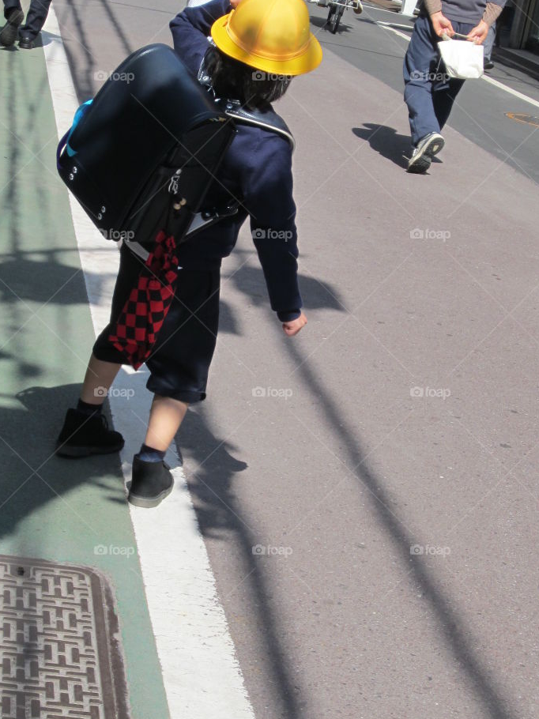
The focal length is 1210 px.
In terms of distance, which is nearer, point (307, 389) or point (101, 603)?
point (101, 603)

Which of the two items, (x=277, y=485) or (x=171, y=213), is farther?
(x=277, y=485)

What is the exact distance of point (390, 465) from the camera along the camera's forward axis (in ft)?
15.7

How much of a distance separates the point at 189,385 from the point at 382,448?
115 cm

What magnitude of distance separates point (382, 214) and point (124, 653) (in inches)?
216

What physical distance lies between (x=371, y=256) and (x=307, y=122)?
3.75m

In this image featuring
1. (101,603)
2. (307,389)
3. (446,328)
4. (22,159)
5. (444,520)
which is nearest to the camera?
(101,603)

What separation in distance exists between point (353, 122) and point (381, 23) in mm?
10624

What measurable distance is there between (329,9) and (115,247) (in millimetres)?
12344

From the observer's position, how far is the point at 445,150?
1102 cm

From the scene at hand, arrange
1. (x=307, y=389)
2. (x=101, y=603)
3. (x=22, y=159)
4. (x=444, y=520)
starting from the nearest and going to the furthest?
(x=101, y=603), (x=444, y=520), (x=307, y=389), (x=22, y=159)

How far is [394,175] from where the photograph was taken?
31.2ft

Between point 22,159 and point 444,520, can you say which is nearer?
point 444,520

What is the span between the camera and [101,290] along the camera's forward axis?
19.2 feet

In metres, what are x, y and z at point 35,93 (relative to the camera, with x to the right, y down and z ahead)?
(-1.80, -2.04, 9.27)

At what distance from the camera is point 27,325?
209 inches

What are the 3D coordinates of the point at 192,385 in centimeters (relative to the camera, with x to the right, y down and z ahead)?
(-26, 9, 405)

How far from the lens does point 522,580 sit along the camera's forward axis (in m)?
4.11

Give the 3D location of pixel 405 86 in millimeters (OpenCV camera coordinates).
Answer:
(1084, -2171, 9629)

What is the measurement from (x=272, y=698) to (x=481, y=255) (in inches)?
197

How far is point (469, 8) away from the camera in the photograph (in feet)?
31.2

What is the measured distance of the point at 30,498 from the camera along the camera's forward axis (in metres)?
4.00

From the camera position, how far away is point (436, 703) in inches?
133
